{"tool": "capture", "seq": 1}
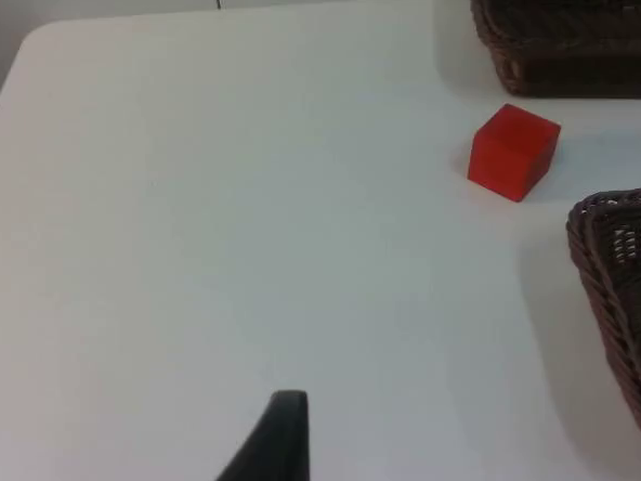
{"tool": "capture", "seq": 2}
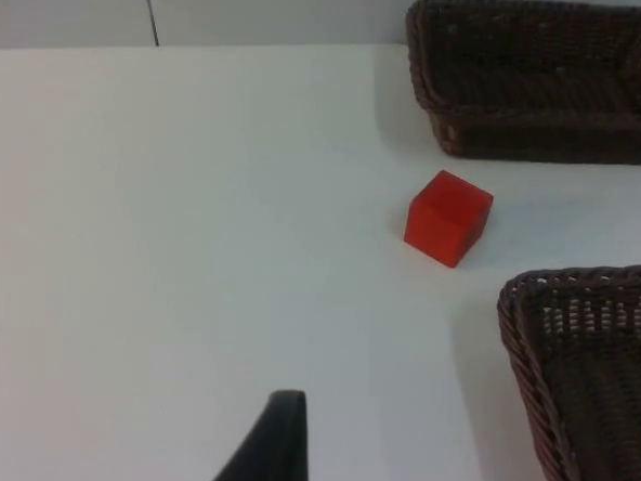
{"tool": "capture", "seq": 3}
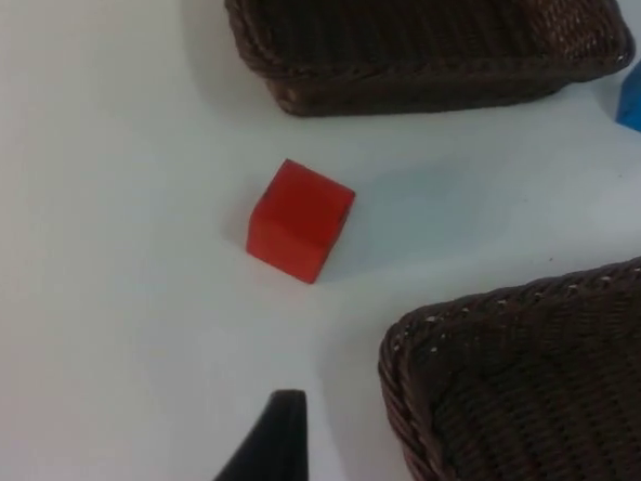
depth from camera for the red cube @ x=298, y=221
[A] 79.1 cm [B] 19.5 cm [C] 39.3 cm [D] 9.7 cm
C

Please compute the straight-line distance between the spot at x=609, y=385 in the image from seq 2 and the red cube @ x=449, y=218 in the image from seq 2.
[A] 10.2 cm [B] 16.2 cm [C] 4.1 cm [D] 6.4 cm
B

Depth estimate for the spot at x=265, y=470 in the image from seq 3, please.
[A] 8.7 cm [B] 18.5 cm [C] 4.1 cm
A

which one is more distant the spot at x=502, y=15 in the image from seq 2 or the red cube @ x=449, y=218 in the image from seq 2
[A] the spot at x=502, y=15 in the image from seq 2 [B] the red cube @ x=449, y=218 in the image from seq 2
A

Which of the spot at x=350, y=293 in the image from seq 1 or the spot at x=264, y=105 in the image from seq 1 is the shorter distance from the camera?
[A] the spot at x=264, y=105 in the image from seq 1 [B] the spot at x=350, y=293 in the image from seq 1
B

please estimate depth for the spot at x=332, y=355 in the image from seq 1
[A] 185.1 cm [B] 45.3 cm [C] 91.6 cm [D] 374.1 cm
B

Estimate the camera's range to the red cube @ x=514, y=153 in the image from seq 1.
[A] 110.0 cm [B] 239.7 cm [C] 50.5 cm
C

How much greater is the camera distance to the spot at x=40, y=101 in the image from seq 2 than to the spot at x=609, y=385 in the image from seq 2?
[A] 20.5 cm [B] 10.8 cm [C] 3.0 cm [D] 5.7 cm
A

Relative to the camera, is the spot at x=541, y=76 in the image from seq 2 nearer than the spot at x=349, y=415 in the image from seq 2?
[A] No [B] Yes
A

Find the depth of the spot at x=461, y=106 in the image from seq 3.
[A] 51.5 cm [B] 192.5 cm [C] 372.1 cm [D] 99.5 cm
A

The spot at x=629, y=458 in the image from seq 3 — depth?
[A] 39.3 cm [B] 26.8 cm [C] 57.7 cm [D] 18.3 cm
A

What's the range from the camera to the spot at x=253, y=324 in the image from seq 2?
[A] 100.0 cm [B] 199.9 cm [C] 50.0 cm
C

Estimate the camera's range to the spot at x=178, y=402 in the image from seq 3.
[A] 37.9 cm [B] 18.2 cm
A

